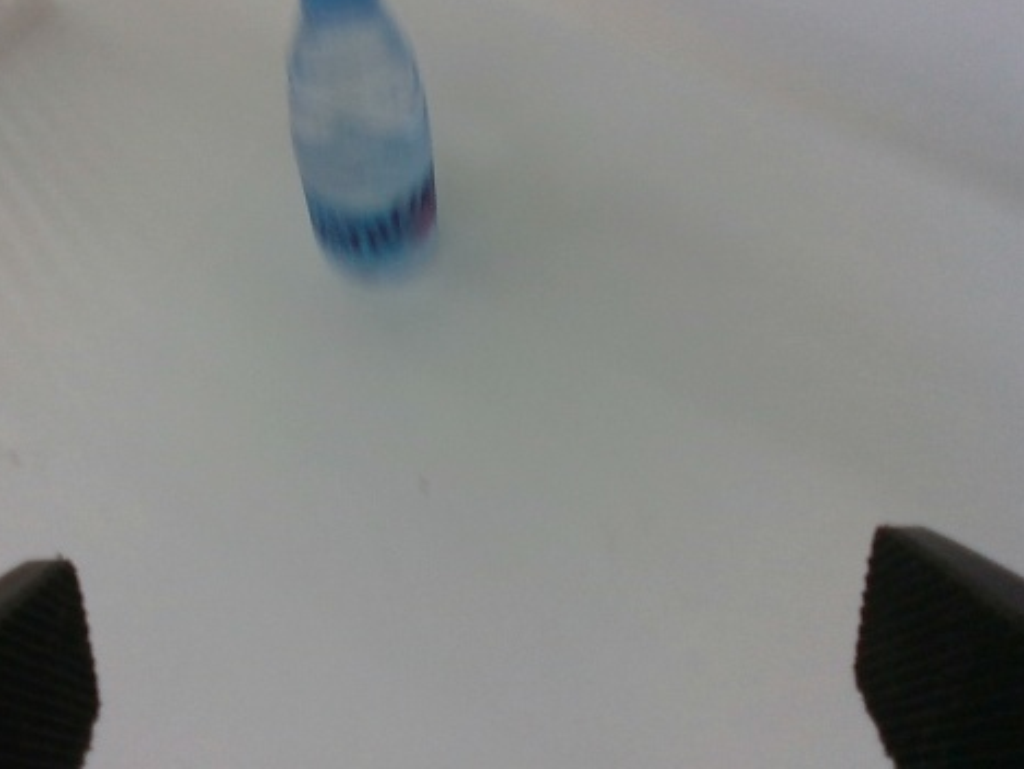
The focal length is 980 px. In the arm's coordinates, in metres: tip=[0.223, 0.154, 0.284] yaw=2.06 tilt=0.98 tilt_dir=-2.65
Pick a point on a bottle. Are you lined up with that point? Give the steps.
Bottle: at (359, 112)
Going straight down, the gripper lands: below the image
Gap right in the image: about -0.041 m
Gap up in the image: about 0.304 m
Image right, in the arm's axes = (cos(yaw), sin(yaw)) = (cos(2.06), sin(2.06)) = (-0.470, 0.883)
Image up, in the arm's axes = (-sin(yaw), cos(yaw)) = (-0.883, -0.470)
Move = gap right * image right + gap up * image up = -0.041 * (-0.470, 0.883) + 0.304 * (-0.883, -0.470) = (-0.249, -0.179) m
Goal = tip + move = (0.223, 0.154) + (-0.249, -0.179) = (-0.026, -0.025) m
Distance to move = sqrt((-0.249)^2 + (-0.179)^2) = 0.307 m
Lined up (within 0.02 m)? 0.307 >= 0.02, so no
